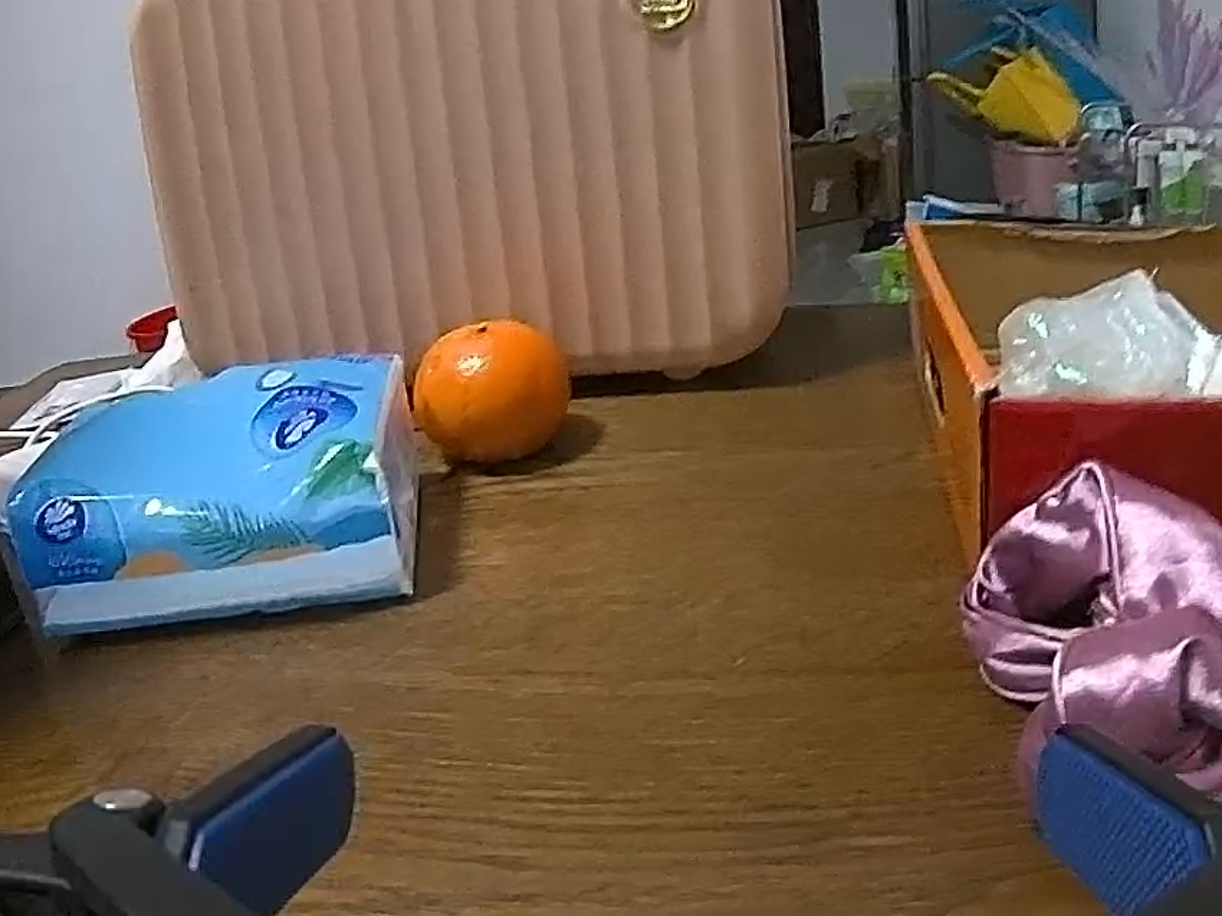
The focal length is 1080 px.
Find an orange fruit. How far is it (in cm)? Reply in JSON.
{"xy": [492, 387], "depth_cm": 41.1}
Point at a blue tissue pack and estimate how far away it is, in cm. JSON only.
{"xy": [237, 491], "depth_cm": 31.4}
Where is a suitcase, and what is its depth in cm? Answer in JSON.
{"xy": [453, 95], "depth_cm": 43.5}
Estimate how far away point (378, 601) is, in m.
0.340
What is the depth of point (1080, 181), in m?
2.208
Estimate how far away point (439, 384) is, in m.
0.412
